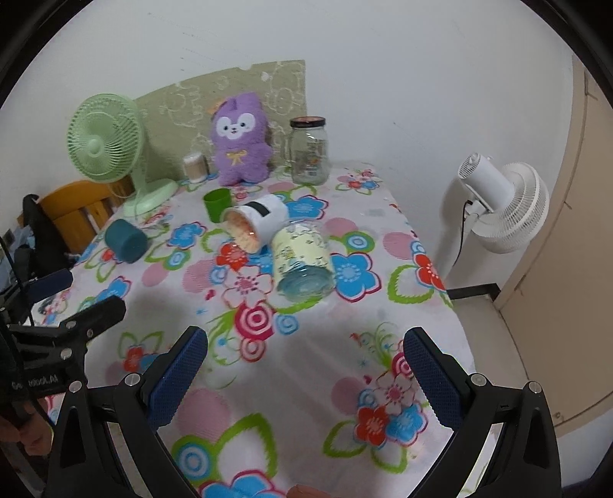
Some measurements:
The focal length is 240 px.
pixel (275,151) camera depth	22.3 in
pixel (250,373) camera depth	8.2 in
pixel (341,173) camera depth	20.9 in
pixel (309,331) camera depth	9.5 in
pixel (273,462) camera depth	5.7 in
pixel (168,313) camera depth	10.3 in
